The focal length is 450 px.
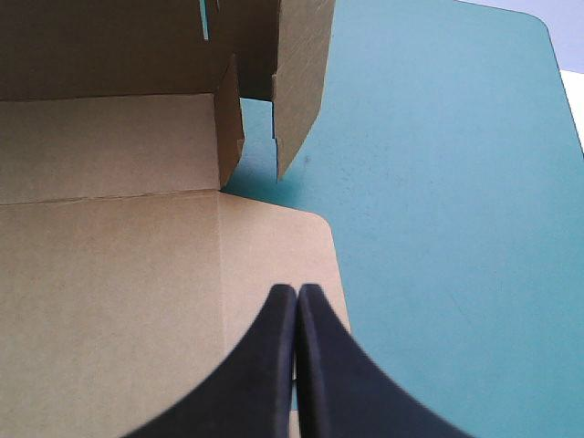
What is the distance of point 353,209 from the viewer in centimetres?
44.1

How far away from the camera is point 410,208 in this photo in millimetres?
449

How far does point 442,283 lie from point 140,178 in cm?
28.5

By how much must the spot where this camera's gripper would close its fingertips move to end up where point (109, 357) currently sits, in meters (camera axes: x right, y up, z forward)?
(-0.133, -0.083, 0.207)

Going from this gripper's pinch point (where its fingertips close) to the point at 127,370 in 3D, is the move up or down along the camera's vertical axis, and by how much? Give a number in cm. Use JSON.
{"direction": "down", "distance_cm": 9.1}

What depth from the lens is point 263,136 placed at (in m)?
0.48

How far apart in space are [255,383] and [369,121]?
0.46 m

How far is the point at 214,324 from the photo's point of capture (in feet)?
1.15

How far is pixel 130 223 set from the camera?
1.256ft

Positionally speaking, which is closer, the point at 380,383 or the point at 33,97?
the point at 380,383

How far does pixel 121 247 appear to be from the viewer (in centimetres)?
37.2

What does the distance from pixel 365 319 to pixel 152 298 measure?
0.572 ft

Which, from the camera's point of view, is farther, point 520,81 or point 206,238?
point 520,81

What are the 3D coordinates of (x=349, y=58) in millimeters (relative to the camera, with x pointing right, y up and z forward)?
(74, 175, 568)

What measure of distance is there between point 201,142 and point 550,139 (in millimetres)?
400

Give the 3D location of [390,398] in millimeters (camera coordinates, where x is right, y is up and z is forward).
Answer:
(15, -31, 70)

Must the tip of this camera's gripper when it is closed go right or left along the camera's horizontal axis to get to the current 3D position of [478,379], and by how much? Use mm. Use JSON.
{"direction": "right", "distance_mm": 149}

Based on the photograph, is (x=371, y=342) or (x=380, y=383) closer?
(x=380, y=383)

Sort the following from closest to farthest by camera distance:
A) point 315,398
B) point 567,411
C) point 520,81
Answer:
point 315,398 < point 567,411 < point 520,81

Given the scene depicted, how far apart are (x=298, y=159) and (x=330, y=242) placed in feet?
0.33

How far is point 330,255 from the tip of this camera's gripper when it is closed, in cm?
28.8

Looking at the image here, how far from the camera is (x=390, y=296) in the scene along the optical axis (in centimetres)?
39.5

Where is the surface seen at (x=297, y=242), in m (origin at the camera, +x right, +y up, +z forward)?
(0.006, -0.040, 0.408)

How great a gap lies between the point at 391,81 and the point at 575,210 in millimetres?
246

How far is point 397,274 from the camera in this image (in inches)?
16.03

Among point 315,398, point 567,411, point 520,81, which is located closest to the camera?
point 315,398

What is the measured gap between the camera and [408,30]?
0.61 meters
